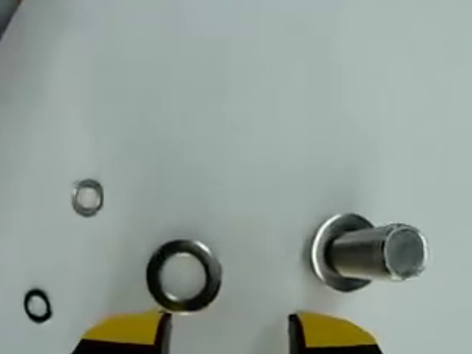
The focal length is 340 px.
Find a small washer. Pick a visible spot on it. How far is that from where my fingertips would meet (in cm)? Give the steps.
Where the fingertips would meet: pixel (226, 323), depth ≈ 12.5 cm
Small washer: pixel (178, 247), depth ≈ 15.5 cm
Forward = object depth − fingertip depth = 15.5 − 12.5 = 3.0 cm
Right of the fingertips ≈ -2.2 cm
Down from the fingertips ≈ -2.5 cm
Straight-line distance = √(forward² + right² + down²) = √(3.0² + (-2.2)² + (-2.5)²) = 4.5 cm
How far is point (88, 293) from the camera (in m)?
0.15
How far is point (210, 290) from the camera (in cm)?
15.0
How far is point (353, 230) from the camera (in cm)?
14.1
